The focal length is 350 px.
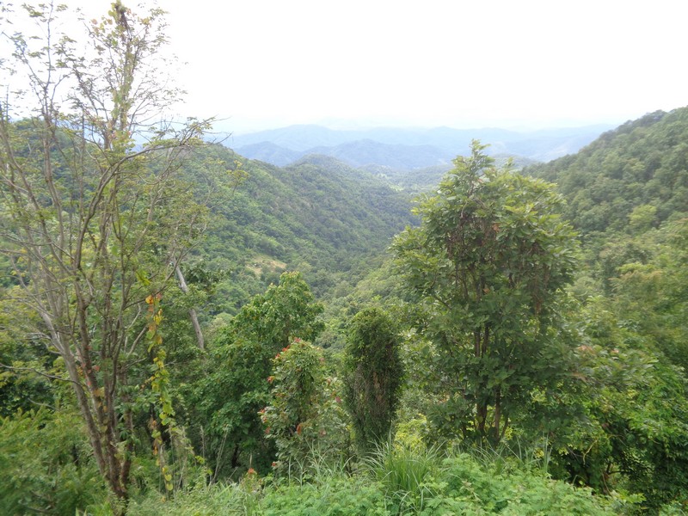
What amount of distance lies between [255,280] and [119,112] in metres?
48.0

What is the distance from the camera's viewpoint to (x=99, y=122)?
3.76 meters

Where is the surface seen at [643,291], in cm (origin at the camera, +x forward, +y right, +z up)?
(823, 709, -78)

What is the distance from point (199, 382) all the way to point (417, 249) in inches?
246

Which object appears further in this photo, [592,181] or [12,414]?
[592,181]

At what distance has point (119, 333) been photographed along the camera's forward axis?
13.9ft

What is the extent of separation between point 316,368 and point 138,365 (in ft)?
15.4

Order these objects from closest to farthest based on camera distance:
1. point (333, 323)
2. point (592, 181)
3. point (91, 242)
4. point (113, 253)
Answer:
point (113, 253) < point (91, 242) < point (333, 323) < point (592, 181)

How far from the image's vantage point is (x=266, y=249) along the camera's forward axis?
6744cm

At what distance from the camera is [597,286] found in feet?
51.0

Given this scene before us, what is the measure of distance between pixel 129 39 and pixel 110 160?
1513mm

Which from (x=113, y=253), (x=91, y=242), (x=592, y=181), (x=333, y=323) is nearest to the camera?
(x=113, y=253)

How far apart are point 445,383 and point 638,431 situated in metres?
2.51

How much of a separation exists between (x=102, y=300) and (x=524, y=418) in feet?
16.0

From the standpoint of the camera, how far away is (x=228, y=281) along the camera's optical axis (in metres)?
44.3

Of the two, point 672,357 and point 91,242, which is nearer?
point 91,242

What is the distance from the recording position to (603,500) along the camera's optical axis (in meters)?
3.38

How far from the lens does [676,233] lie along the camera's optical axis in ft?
30.7

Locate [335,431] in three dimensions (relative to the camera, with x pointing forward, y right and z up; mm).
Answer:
(4977, -117, -2478)

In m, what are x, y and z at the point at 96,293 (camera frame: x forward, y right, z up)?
(3.64, -2.58, -0.37)

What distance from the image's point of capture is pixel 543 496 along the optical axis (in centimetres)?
265

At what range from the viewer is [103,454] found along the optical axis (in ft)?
12.5

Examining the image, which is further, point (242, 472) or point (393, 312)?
point (242, 472)
